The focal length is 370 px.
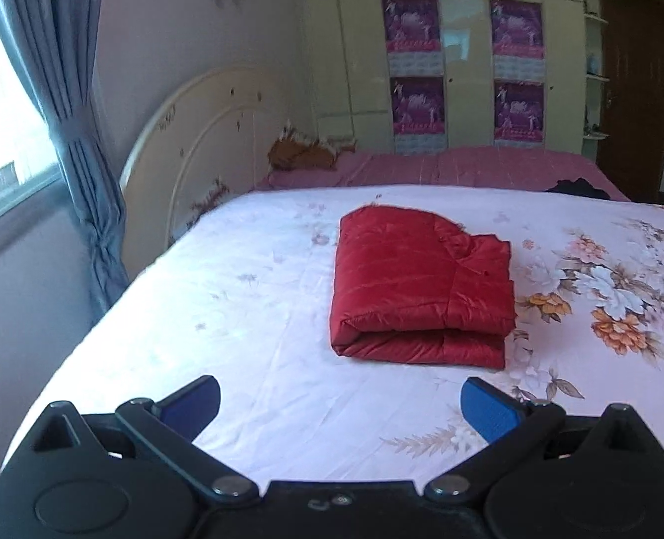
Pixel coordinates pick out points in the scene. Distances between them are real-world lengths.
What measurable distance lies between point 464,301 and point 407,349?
0.090 m

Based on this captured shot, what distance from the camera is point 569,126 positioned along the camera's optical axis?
2148mm

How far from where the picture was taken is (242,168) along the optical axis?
165.9 centimetres

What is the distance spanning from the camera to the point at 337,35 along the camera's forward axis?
2.254 m

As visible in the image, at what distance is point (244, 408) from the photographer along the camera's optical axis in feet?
1.316

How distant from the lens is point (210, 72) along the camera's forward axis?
134.7cm

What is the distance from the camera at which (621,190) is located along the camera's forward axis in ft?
8.557

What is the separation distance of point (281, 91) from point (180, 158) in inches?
40.46

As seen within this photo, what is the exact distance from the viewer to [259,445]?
353mm

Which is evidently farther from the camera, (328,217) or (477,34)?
(477,34)

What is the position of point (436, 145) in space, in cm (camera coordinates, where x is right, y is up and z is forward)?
(75.9, 92.2, 254.3)

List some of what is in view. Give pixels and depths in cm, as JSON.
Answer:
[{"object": "floral bedsheet", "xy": [201, 313], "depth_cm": 57.4}, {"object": "red padded jacket", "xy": [423, 288], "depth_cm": 43.5}, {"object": "cream headboard", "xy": [201, 153], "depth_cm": 135.4}, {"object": "grey-blue curtain", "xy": [63, 119], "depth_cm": 72.5}]

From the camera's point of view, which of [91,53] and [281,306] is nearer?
[281,306]

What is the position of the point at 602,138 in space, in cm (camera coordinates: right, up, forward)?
(218.6, 112.2, 228.1)

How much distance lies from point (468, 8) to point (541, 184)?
4.707ft

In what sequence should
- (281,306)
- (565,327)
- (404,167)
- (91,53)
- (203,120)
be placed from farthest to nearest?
1. (404,167)
2. (203,120)
3. (91,53)
4. (281,306)
5. (565,327)

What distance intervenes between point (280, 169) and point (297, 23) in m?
1.220

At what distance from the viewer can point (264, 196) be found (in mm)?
981
